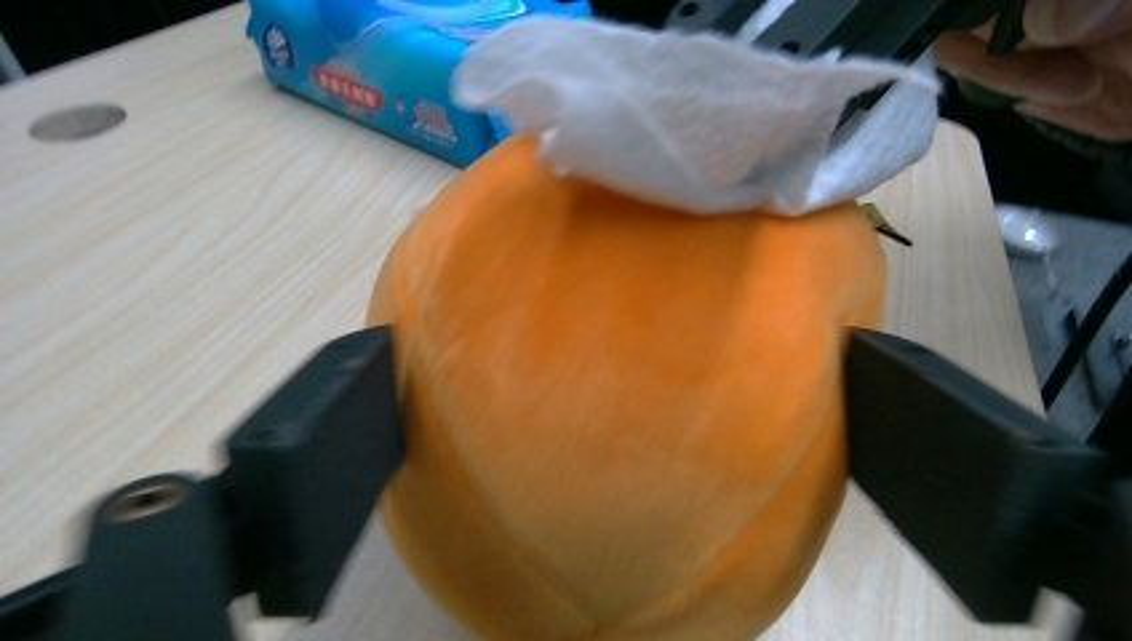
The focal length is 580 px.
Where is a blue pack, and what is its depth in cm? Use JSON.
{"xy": [364, 54], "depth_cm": 30.8}
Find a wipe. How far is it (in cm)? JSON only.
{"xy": [690, 118], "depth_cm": 8.0}
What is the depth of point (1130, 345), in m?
1.14
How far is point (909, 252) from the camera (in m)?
0.28
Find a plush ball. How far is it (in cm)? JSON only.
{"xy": [610, 500], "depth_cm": 7.4}
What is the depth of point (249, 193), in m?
0.29
